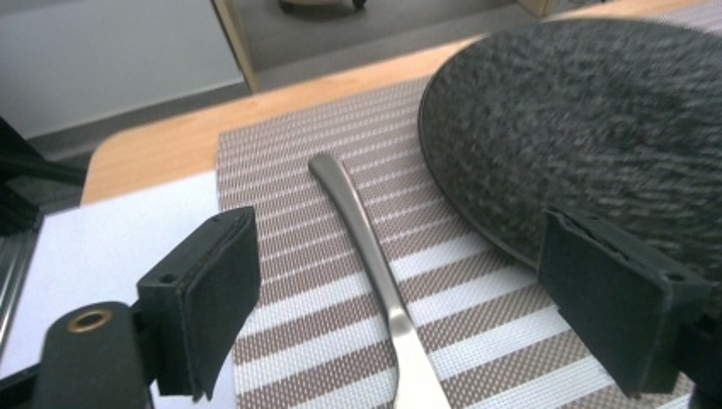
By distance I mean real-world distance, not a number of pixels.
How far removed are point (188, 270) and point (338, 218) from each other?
0.417 feet

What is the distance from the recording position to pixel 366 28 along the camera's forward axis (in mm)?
1451

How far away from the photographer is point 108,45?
3.358ft

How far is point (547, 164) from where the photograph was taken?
0.19 meters

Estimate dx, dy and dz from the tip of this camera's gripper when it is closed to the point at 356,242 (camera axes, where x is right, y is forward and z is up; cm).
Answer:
(-1.2, 6.9, -1.3)

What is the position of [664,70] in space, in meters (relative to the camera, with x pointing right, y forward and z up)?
(0.181, 0.217, 0.078)

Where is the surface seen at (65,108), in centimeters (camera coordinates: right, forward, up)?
(-90.2, 111.8, 29.0)

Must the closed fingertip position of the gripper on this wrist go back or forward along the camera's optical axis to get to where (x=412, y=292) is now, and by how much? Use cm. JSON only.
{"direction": "forward", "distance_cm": 5.3}

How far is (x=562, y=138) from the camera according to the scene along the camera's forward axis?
0.20m

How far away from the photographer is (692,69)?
213 mm

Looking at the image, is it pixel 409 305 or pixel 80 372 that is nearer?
pixel 80 372

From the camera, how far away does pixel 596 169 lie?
187 millimetres

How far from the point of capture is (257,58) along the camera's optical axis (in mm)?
1397

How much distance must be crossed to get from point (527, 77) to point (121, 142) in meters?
0.29

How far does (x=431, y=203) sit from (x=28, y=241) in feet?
4.30

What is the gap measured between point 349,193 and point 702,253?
15.6 centimetres

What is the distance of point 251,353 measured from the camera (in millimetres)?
155

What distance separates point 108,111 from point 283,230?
1275 mm

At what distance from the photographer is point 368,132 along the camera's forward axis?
233mm

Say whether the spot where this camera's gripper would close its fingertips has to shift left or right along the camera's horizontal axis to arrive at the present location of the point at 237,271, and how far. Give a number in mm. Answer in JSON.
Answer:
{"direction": "left", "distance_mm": 39}

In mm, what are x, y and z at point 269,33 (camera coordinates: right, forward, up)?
(-372, 1511, 699)

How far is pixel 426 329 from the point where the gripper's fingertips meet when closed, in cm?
6.5

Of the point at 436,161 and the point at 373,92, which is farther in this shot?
the point at 373,92

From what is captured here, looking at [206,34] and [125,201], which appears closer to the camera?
[125,201]

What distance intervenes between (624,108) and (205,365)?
9.58 inches

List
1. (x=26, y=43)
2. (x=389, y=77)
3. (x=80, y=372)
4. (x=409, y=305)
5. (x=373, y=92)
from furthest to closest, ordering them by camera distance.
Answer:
(x=26, y=43) > (x=389, y=77) > (x=373, y=92) > (x=409, y=305) > (x=80, y=372)

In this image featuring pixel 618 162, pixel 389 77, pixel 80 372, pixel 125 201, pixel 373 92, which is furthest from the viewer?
pixel 389 77
